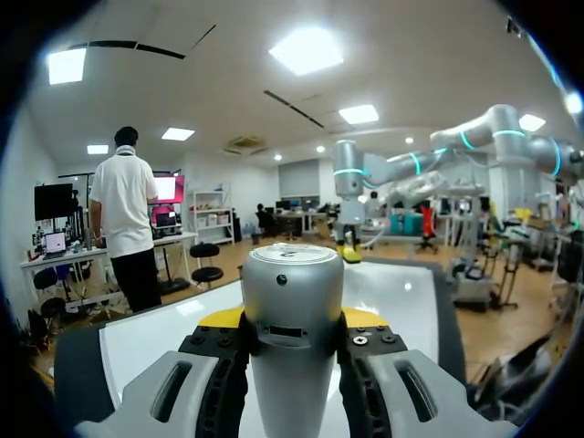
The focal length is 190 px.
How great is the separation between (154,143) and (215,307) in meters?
4.614

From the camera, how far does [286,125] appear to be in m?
3.468

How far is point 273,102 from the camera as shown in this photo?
253.1 cm

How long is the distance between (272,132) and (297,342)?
14.089 feet

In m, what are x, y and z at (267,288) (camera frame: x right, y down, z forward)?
(-0.012, 0.026, 0.077)

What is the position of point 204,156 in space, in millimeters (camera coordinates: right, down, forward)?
(-2503, -1891, 4607)

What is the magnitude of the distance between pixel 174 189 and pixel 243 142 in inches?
104.37

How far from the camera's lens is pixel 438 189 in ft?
4.134

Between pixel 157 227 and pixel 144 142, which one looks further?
pixel 144 142

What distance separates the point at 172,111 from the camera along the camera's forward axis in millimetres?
2217

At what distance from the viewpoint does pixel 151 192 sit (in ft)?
3.468

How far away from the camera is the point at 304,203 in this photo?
19.026 ft

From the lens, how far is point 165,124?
8.427 feet

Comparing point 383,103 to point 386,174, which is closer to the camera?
point 386,174

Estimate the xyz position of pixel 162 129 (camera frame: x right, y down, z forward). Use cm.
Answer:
(-256.6, -185.6, 270.3)

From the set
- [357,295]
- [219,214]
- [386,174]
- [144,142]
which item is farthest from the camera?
[219,214]

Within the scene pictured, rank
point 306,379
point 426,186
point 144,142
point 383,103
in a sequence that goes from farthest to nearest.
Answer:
1. point 144,142
2. point 383,103
3. point 426,186
4. point 306,379

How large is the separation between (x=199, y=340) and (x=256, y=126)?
12.989 ft

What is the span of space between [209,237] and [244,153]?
99.32 inches

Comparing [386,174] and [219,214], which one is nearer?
[386,174]

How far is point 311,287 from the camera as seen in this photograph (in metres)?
0.076

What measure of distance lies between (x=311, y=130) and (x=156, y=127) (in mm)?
3170

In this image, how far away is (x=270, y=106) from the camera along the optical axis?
2646 mm
